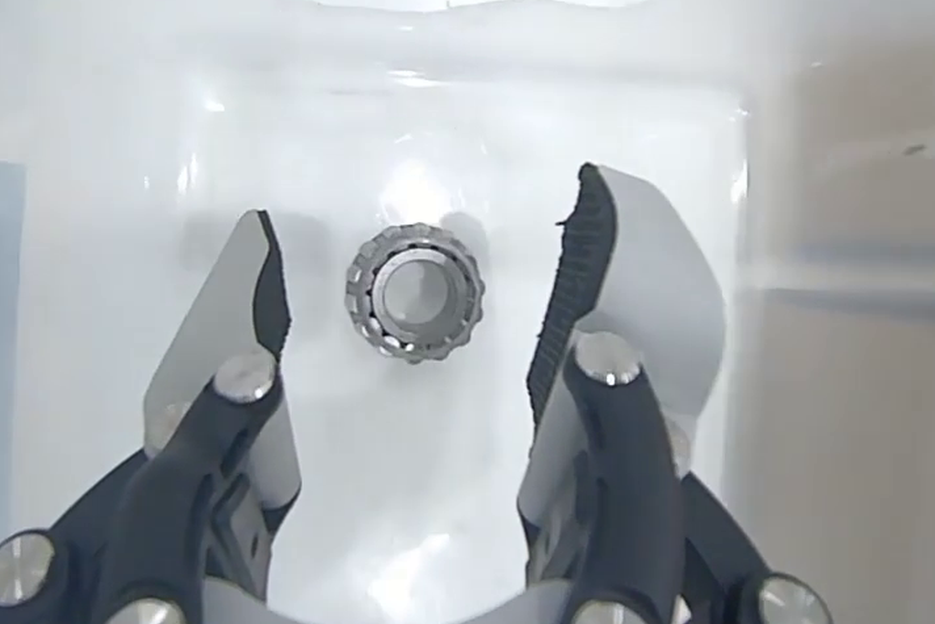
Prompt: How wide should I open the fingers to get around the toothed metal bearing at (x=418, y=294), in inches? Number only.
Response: 1.5

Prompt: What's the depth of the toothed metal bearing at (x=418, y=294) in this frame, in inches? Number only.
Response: 6.8

